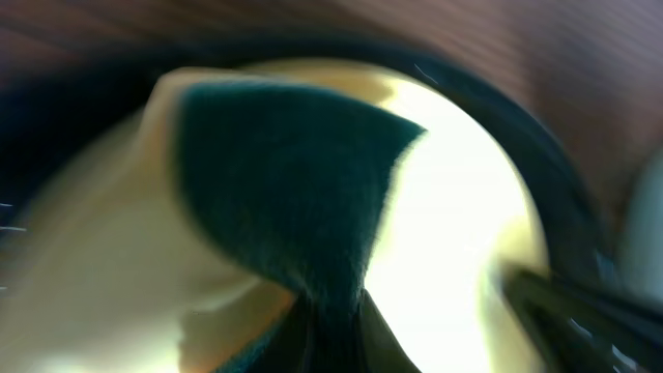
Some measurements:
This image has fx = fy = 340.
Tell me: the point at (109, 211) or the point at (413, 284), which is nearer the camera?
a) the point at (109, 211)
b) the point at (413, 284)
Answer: a)
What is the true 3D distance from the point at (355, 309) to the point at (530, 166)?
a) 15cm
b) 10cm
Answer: a)
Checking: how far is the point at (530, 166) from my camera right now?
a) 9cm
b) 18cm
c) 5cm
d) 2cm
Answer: b)
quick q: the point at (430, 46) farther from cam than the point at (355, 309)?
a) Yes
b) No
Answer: a)
